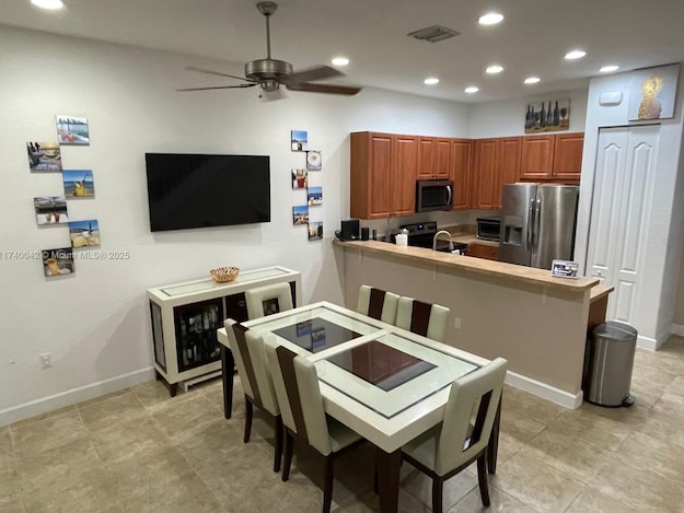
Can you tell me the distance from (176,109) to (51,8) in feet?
3.87

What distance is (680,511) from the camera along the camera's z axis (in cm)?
234

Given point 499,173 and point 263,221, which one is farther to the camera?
point 499,173

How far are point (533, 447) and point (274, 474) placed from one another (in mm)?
1763

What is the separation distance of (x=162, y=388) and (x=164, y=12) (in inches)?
116

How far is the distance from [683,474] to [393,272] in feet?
9.19

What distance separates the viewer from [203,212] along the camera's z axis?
387cm

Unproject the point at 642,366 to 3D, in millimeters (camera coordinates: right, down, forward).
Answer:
(2931, 1077, 4080)

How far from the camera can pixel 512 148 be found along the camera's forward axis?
18.4 ft

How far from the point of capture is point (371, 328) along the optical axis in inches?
118

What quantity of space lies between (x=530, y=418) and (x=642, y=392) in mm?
1214

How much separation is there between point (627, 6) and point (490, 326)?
2510 millimetres

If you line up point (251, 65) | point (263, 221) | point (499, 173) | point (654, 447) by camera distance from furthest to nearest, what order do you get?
1. point (499, 173)
2. point (263, 221)
3. point (654, 447)
4. point (251, 65)

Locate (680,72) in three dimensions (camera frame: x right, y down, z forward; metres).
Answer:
(3.15, -1.71, 3.90)

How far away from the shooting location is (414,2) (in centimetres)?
240

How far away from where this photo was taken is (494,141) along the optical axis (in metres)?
5.79

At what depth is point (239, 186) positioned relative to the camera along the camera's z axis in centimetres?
406

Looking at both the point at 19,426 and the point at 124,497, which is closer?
the point at 124,497

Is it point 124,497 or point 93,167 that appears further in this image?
point 93,167

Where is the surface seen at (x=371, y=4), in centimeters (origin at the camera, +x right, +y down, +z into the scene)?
(17, -147, 243)

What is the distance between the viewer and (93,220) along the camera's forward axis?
3.34m

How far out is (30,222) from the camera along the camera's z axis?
3.07m

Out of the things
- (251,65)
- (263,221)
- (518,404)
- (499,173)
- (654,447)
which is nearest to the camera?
(251,65)
